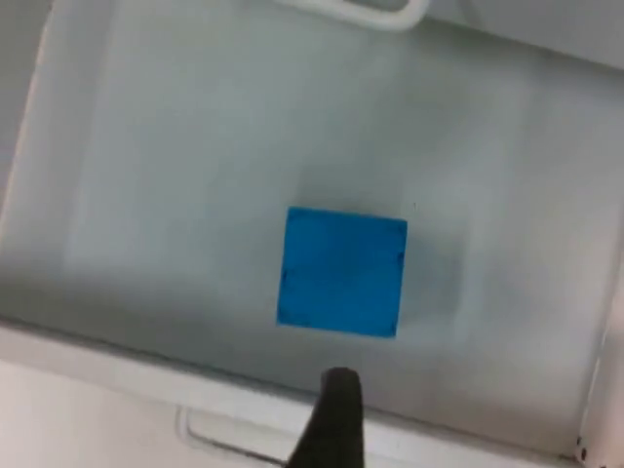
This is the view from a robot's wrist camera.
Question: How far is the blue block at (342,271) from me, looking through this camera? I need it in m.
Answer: Seen from the camera, the blue block at (342,271) lies at a depth of 0.250 m.

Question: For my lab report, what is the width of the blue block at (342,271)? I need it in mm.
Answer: To grasp the blue block at (342,271), the gripper must open about 51 mm.

